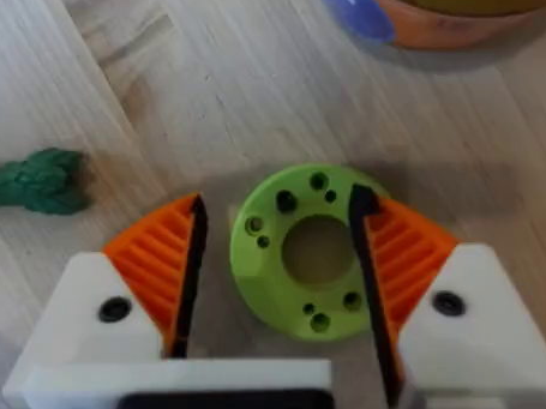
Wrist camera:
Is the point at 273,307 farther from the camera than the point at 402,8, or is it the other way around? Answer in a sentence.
Of the point at 273,307 and the point at 402,8, the more remote from the camera is the point at 273,307.
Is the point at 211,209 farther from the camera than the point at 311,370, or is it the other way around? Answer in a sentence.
Of the point at 211,209 and the point at 311,370, the more remote from the camera is the point at 211,209.
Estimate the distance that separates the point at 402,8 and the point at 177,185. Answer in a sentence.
The point at 402,8 and the point at 177,185 are 139 millimetres apart.
